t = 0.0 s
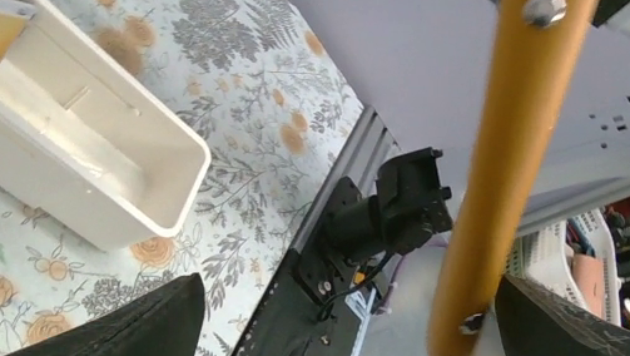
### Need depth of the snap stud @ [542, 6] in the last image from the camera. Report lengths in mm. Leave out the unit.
94

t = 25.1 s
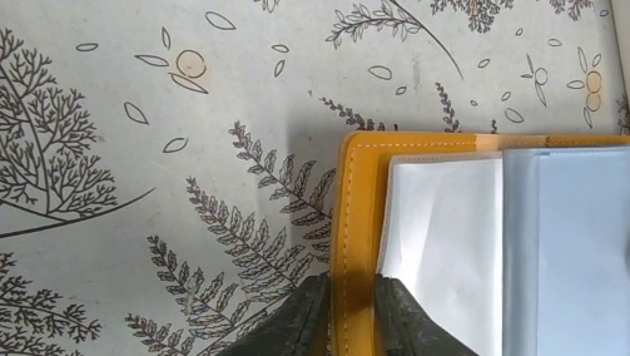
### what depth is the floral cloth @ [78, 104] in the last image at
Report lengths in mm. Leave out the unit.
135

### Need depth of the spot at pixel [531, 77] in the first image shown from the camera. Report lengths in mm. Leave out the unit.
100

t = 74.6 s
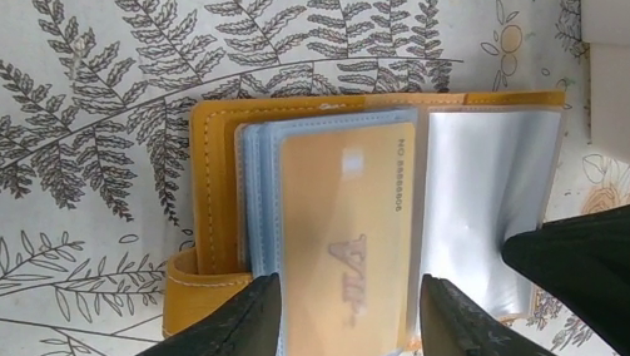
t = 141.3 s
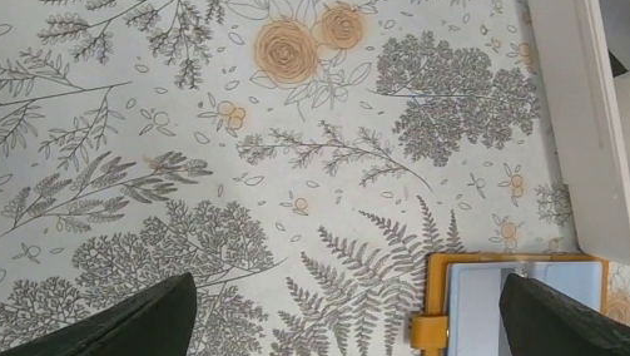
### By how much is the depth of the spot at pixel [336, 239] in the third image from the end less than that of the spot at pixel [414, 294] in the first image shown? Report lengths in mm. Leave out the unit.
568

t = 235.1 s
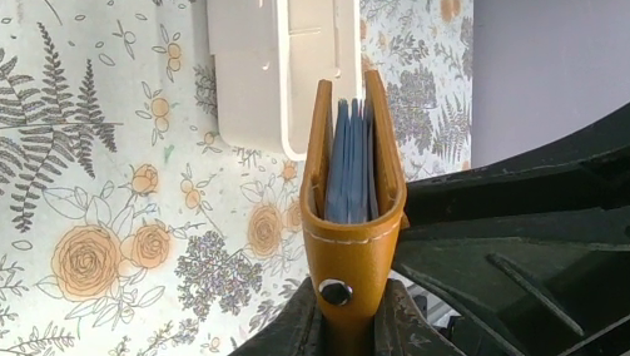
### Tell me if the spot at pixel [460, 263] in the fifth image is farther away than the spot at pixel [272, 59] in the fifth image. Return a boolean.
false

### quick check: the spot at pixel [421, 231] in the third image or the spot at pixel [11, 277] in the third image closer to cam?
spot at pixel [11, 277] in the third image

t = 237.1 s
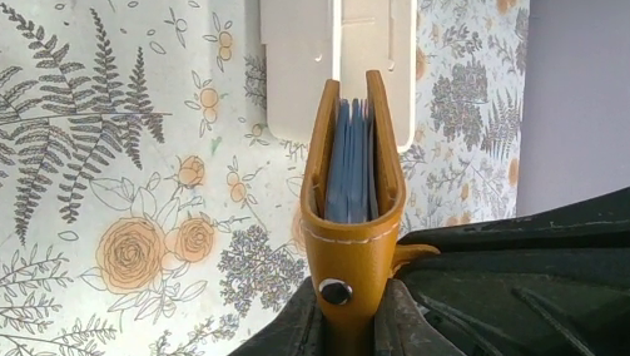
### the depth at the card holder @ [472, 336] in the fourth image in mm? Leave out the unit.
352

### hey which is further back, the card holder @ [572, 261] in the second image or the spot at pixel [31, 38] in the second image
card holder @ [572, 261] in the second image

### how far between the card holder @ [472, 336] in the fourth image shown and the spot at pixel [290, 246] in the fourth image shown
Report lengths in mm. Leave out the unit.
140

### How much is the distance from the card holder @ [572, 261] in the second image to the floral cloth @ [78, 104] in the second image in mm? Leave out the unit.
168

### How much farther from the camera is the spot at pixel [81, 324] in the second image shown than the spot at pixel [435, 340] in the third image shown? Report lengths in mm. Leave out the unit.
27

